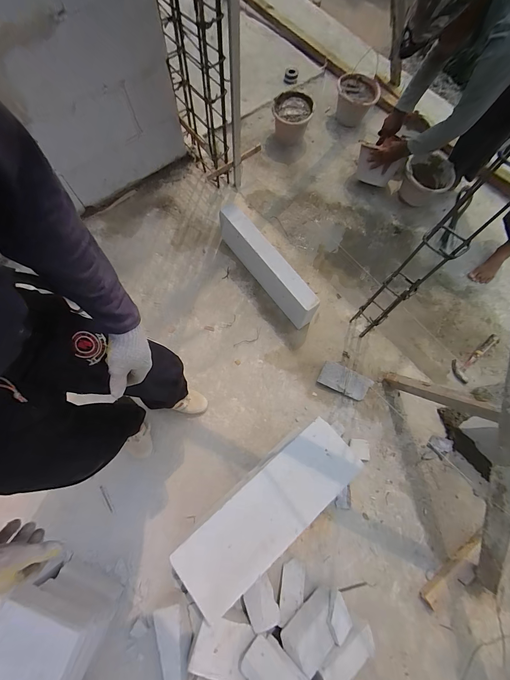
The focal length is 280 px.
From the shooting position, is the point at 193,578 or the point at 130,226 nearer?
the point at 193,578

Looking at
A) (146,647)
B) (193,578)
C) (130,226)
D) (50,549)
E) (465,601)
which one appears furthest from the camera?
(130,226)

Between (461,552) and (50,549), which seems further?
(461,552)

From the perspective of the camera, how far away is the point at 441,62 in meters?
0.956

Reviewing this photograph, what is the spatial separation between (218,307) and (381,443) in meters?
0.868

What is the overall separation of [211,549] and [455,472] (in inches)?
36.23

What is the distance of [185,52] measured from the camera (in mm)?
1131

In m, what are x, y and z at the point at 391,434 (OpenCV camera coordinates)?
(0.532, 0.371, 1.092)

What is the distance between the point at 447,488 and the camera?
1.036 m

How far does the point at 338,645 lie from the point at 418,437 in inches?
27.40

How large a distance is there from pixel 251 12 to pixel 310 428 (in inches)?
107.72

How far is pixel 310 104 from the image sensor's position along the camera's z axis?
1422mm

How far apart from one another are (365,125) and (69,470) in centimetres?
198.0

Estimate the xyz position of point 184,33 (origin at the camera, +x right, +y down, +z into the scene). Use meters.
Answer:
(-0.270, -1.174, 1.069)

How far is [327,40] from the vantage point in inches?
65.30

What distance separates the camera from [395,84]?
1.486 metres

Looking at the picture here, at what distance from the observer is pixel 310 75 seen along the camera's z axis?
5.351 ft

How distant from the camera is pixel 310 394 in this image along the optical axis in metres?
1.124

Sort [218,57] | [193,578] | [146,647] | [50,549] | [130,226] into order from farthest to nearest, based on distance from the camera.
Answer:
[130,226], [218,57], [146,647], [193,578], [50,549]

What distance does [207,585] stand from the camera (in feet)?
2.407

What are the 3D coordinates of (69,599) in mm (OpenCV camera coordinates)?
(-474, 663, 713)

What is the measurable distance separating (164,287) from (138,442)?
0.670 meters

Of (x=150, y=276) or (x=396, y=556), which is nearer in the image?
(x=396, y=556)
